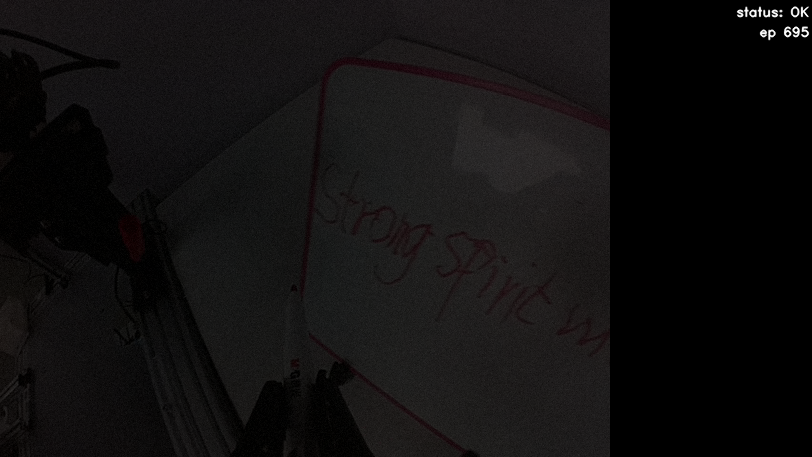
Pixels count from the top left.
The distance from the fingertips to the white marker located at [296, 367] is 0.9 centimeters.
